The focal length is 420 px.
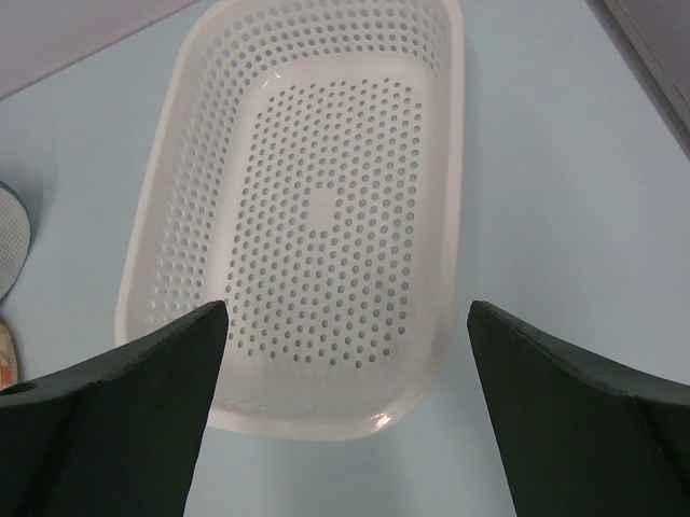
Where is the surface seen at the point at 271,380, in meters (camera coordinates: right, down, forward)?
(-0.065, 0.098, 0.345)

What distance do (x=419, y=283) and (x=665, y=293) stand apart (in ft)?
0.57

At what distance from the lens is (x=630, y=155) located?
327 millimetres

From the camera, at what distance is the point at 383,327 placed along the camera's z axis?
0.34m

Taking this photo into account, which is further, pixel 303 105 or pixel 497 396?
pixel 303 105

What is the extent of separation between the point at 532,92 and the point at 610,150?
3.23 inches

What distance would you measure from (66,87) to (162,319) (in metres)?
0.38

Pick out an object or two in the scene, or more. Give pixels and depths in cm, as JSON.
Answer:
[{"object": "white perforated plastic basket", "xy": [314, 206], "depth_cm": 37.9}]

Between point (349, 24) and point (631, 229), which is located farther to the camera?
point (349, 24)

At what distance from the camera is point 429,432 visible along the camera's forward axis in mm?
311

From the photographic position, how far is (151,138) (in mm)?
461

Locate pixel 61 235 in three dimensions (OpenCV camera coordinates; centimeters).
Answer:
(-31.6, -2.9, 45.8)

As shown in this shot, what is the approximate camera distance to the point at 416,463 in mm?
308

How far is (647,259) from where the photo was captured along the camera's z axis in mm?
305

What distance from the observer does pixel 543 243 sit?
0.33 meters

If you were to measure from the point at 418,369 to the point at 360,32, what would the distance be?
0.991ft

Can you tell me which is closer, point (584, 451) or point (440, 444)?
point (584, 451)

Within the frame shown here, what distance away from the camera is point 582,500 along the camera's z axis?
3.17 inches
